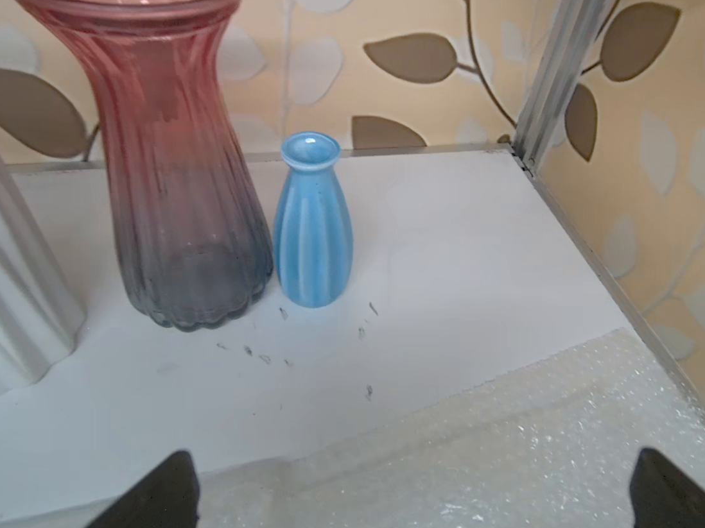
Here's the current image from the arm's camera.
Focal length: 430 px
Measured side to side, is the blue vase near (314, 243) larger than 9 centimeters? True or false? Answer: false
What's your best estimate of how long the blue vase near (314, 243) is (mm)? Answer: about 126 millimeters
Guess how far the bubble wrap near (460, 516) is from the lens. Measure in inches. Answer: about 10.3 inches
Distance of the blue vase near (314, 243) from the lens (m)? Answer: about 0.301 meters
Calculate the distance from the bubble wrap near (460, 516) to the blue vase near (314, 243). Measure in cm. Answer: about 18.6 centimeters
